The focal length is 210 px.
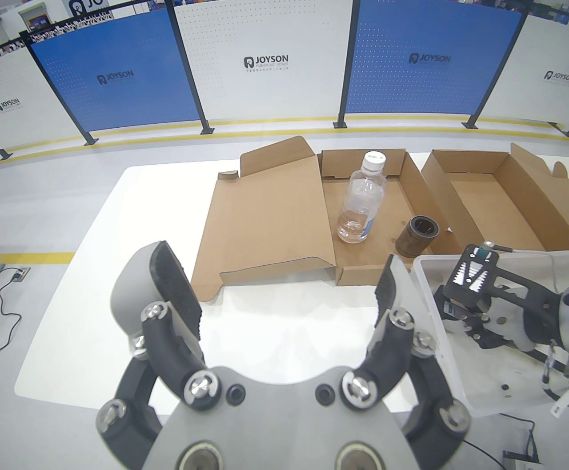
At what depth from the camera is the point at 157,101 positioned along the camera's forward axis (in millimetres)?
2135

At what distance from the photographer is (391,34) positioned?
1665mm

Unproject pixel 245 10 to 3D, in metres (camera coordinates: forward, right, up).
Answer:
(1.578, -0.277, 1.879)

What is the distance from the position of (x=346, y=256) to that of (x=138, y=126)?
9.682 ft

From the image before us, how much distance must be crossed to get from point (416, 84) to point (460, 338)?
2.595m

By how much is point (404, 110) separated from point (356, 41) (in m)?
0.869

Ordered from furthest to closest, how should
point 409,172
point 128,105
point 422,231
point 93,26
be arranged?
point 128,105, point 93,26, point 409,172, point 422,231

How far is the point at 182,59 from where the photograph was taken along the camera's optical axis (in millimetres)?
1842

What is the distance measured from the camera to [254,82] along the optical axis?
2.012 metres

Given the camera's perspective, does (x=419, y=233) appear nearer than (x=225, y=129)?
Yes

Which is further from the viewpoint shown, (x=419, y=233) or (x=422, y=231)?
(x=422, y=231)

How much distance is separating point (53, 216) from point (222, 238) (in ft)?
7.000

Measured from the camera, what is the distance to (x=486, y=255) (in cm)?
23.5

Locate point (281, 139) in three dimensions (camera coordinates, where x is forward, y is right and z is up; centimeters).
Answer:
(214.1, 1.7, 106.8)

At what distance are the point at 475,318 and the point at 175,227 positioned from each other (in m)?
0.572

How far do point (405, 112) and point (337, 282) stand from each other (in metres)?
2.667

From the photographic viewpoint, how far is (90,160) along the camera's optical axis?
2.122 meters

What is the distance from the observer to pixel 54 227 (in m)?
1.567

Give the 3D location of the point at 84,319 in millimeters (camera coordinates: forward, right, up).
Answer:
(376, -366, -140)

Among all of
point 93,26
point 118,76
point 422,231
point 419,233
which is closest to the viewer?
point 419,233

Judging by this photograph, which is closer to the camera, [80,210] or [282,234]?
[282,234]

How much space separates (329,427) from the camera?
5.3 centimetres

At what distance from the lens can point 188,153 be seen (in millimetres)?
2074
